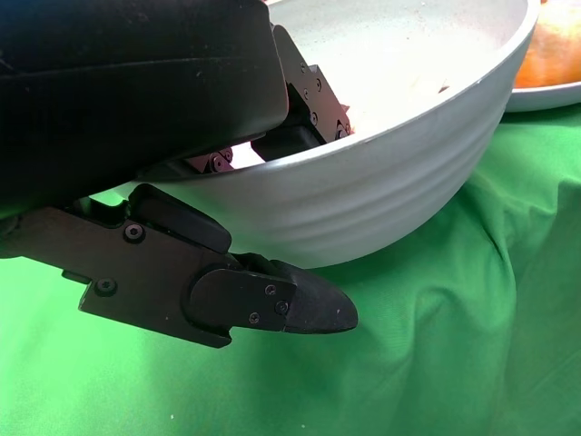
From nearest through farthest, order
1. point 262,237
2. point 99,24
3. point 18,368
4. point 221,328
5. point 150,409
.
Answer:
point 99,24, point 221,328, point 262,237, point 150,409, point 18,368

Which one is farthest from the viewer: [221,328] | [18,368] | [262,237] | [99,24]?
[18,368]

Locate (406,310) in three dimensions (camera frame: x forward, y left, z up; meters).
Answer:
(0.162, -0.050, -0.041)

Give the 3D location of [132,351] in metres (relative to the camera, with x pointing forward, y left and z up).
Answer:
(0.180, 0.083, -0.068)

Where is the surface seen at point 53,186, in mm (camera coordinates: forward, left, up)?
(65, 45, 6)

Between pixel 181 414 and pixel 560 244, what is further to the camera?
pixel 560 244

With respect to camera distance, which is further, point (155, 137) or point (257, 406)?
point (257, 406)

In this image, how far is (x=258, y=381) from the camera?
6.07 inches

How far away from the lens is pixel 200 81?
0.077 meters

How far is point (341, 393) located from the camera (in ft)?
0.473

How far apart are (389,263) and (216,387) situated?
0.099 m

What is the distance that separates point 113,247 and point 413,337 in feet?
0.417

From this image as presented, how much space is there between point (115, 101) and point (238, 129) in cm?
2.9

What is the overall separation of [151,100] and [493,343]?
169mm

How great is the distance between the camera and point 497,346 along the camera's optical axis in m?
0.161

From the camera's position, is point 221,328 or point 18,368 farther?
point 18,368

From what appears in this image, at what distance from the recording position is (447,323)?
0.161m

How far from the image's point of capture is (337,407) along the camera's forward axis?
0.141 metres

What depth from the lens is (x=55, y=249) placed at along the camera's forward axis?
0.260ft

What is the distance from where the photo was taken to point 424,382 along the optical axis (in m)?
0.148

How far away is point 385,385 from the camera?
14.6cm

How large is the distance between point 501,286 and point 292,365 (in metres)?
0.105

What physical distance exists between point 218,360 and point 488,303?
0.129 m
